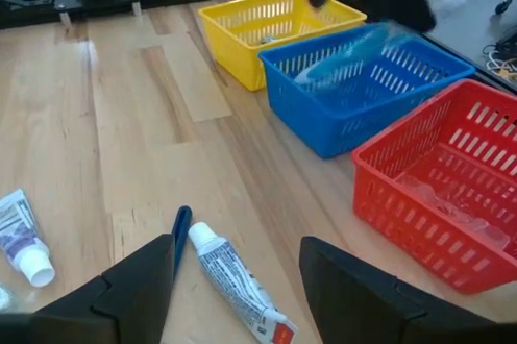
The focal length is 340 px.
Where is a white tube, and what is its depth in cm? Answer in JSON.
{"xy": [273, 329], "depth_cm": 17.9}
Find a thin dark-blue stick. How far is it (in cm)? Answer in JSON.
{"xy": [183, 218], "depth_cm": 24.9}
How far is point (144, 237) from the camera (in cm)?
24.6
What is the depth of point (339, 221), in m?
0.251
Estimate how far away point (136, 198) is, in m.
0.271
